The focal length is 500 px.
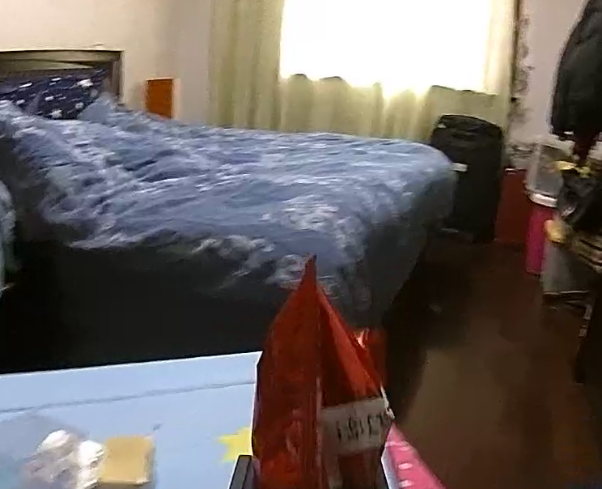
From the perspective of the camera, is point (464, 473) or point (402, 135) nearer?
point (464, 473)

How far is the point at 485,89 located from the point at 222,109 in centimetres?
187.3

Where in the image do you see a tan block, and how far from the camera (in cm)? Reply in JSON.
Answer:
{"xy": [125, 462], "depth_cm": 30.4}

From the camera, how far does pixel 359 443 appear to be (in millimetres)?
91

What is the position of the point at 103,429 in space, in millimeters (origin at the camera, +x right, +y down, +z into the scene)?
(-167, 149, 370)

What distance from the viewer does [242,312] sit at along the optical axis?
0.73 meters

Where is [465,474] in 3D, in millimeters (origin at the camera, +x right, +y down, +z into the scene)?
(391, 524, 1024)

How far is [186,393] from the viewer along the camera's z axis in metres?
0.43

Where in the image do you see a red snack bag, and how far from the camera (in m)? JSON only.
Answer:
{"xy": [320, 475], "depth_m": 0.087}

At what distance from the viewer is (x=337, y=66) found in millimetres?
3257

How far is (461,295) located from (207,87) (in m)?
2.49

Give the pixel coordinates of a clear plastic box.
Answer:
[17,459]

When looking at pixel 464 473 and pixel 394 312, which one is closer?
pixel 464 473

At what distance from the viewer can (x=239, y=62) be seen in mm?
3472

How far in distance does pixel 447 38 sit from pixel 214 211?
2716mm

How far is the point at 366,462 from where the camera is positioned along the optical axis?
9.1 cm

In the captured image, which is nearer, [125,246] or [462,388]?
[125,246]

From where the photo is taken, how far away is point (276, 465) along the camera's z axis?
9.2cm

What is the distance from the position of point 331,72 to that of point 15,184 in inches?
109.06

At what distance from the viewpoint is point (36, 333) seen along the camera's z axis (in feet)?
2.88
